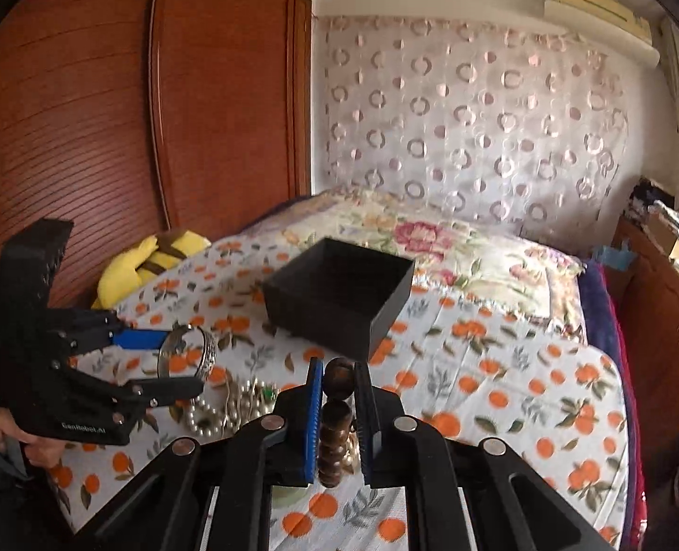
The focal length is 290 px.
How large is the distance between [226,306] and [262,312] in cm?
5.4

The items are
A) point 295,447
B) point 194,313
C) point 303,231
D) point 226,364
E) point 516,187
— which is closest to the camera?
point 295,447

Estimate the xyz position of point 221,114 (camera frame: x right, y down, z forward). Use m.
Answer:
(-0.443, -0.622, 0.912)

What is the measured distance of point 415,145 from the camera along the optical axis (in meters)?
1.908

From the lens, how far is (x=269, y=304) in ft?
0.998

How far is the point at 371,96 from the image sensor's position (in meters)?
1.867

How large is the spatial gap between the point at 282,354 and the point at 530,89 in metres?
2.101

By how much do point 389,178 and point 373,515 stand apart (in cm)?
222.2

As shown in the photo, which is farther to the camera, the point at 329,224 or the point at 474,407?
the point at 329,224

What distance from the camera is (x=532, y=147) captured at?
148.2cm

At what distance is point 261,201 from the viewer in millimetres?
1275

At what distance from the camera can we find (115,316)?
0.191 m

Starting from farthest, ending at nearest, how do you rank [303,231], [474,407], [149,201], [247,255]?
[303,231] > [149,201] > [247,255] > [474,407]

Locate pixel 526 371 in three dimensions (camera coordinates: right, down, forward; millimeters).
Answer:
(202, 100, 252)

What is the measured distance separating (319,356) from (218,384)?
0.106 metres

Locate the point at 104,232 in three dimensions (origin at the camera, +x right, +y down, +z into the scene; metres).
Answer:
(-0.727, -0.150, 0.673)

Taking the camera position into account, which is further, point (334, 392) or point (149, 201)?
point (149, 201)

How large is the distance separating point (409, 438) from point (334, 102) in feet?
7.940

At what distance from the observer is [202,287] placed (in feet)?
1.268

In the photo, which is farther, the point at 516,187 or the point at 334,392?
the point at 516,187

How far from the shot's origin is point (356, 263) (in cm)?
37.2

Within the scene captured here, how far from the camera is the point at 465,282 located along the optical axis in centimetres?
88.1

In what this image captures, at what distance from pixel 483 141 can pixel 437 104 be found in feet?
1.317
